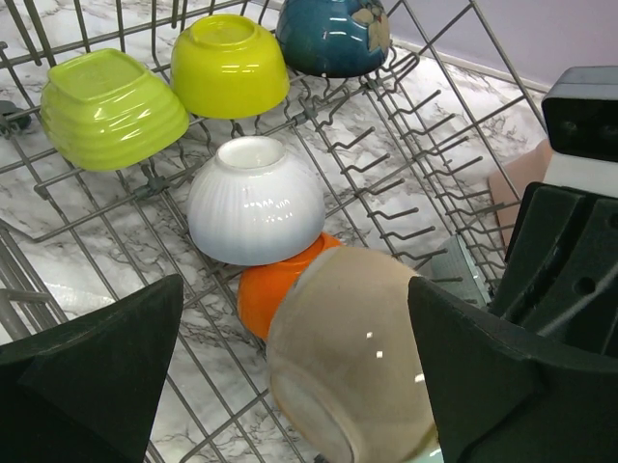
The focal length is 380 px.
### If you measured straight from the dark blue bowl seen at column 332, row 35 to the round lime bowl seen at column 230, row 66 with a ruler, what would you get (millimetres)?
107

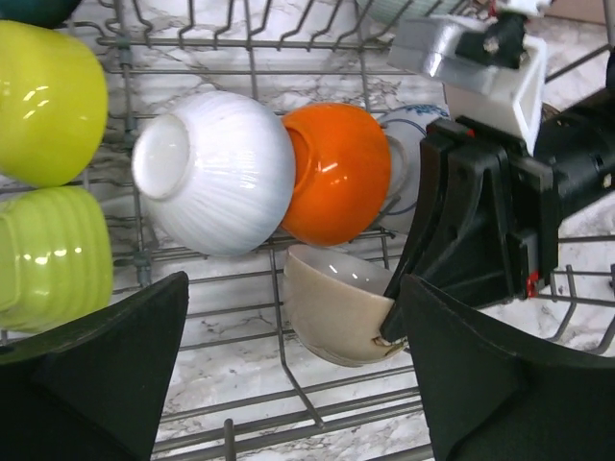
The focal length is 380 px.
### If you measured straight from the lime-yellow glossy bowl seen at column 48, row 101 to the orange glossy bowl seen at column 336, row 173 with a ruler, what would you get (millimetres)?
183

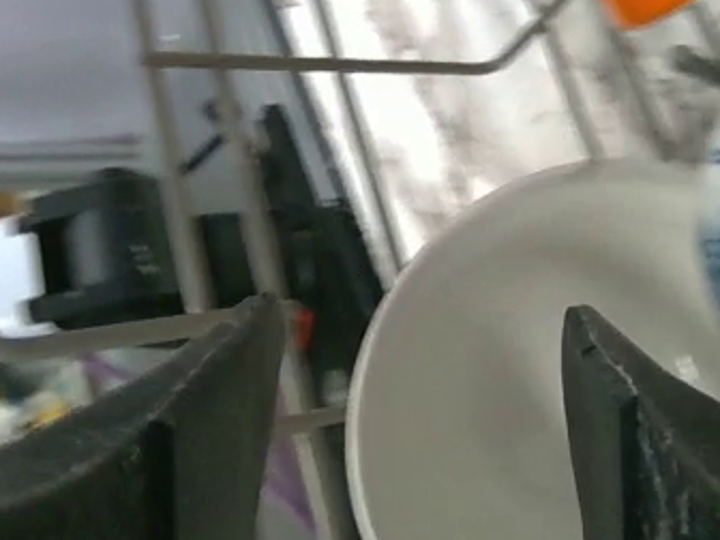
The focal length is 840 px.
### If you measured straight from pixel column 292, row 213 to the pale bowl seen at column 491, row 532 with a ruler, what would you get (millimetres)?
330

